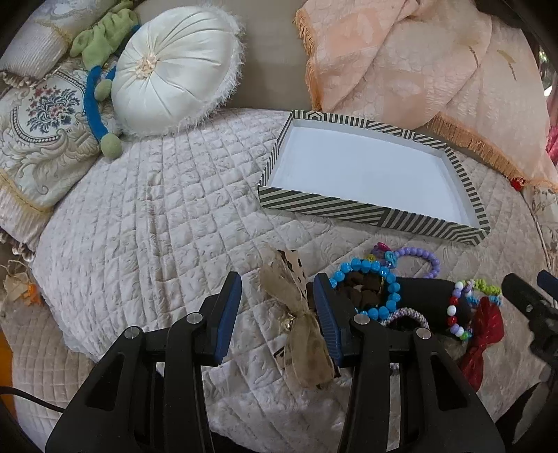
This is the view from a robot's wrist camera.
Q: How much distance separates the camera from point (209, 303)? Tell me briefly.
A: It's roughly 9.0 centimetres from the lens.
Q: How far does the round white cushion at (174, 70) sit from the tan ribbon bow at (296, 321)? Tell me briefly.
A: Roughly 49.0 centimetres.
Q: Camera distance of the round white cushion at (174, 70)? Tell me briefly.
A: About 32.1 centimetres.
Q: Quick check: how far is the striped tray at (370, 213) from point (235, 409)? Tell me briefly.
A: 23.9 centimetres
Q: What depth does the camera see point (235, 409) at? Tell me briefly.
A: 13.5 centimetres from the camera.
